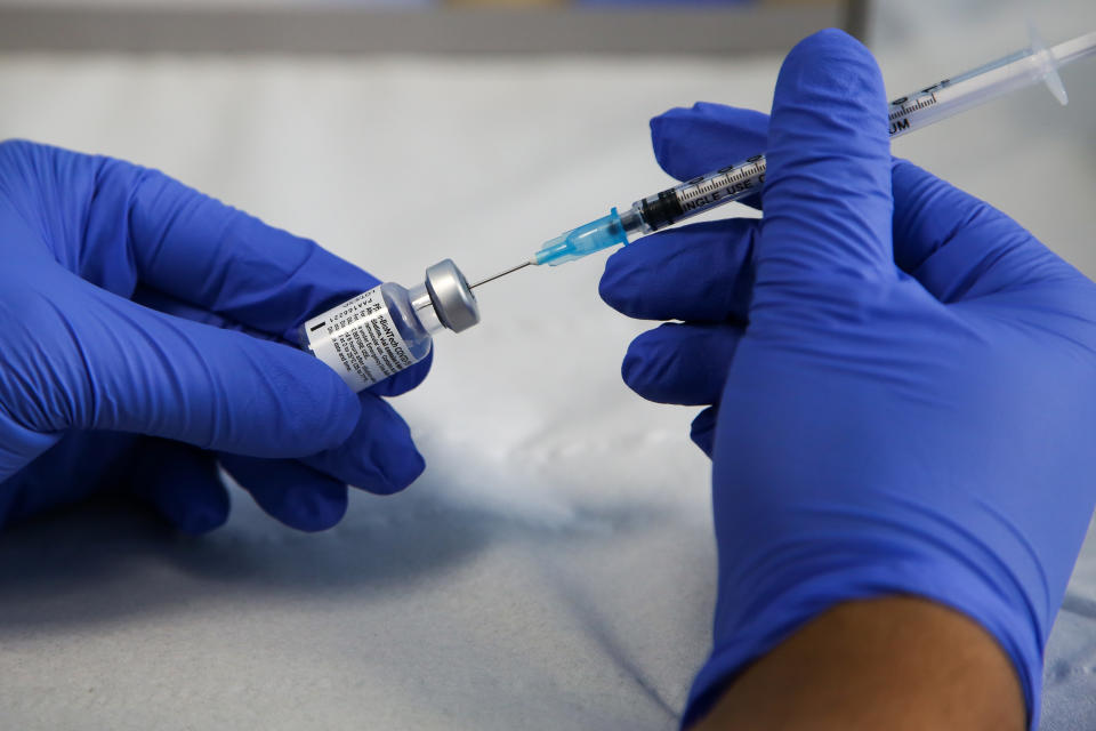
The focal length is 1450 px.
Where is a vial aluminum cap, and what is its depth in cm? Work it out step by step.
Position in the image: (451, 296)
Opposite edges: (436, 264), (466, 329)
Size in pixels = √((466 - 436)² + (329 - 264)²) = 72 px
Actual size ≈ 1.3 cm
Depth = focal length · actual size / size in pixels = 1450 · 1.3 / 72 = 26.2 cm
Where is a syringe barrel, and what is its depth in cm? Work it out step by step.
Position in the image: (899, 126)
Opposite edges: (635, 215), (1053, 57)
Size in pixels = √((1053 - 635)² + (215 - 57)²) = 447 px
Actual size ≈ 8.1 cm
Depth = focal length · actual size / size in pixels = 1450 · 8.1 / 447 = 26.3 cm
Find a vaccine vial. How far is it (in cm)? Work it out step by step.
Position in the image: (391, 326)
Opposite edges: (315, 355), (470, 291)
Size in pixels = √((470 - 315)² + (355 - 291)²) = 168 px
Actual size ≈ 3.1 cm
Depth = focal length · actual size / size in pixels = 1450 · 3.1 / 168 = 26.8 cm
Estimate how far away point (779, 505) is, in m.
0.22
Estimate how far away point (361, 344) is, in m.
0.27
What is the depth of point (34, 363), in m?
0.25
